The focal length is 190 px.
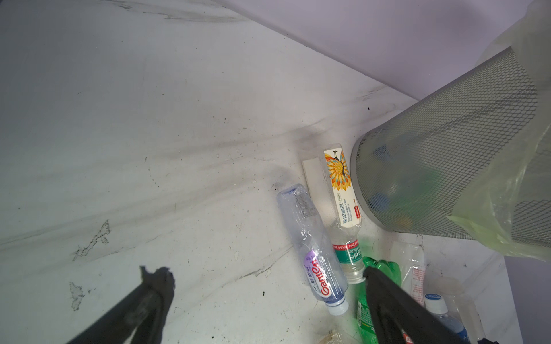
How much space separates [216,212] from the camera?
0.283m

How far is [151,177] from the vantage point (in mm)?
263

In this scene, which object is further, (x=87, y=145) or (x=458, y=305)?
(x=458, y=305)

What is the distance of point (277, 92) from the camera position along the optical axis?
1.229 ft

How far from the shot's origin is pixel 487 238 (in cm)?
21.9

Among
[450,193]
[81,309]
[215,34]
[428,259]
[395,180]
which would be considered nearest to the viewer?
[81,309]

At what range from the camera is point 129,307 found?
6.9cm

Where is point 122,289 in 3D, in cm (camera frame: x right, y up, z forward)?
(-17.5, -13.3, 22.6)

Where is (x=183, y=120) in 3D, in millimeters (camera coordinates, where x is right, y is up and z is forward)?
(-135, 69, 297)

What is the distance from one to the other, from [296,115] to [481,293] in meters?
0.606

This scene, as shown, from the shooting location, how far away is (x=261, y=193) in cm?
31.6

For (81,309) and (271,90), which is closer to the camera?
(81,309)

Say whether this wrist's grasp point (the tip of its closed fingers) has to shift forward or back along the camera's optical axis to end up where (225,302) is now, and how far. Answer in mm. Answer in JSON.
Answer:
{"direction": "forward", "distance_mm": 167}

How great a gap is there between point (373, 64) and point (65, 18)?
1.948 ft

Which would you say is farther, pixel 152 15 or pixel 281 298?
pixel 152 15

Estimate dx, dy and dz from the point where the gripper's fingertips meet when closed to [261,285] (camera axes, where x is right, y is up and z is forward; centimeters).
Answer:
(-1.5, -11.1, 18.9)

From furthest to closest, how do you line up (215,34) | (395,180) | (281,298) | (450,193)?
(215,34) → (395,180) → (281,298) → (450,193)

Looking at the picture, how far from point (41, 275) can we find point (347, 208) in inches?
14.75

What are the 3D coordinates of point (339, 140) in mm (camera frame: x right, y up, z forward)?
(144, 57, 408)

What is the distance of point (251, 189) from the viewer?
0.312 m

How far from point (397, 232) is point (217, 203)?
0.376 metres

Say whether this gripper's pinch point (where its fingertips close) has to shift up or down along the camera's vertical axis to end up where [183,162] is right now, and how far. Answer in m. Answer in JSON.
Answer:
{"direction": "up", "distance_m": 0.059}

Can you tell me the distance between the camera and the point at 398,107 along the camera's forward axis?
1.679 ft

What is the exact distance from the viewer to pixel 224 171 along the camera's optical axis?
30.2 centimetres

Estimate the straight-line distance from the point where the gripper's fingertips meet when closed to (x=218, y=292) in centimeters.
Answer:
21.0

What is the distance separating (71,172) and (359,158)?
1.443 ft

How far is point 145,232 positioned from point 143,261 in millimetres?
32
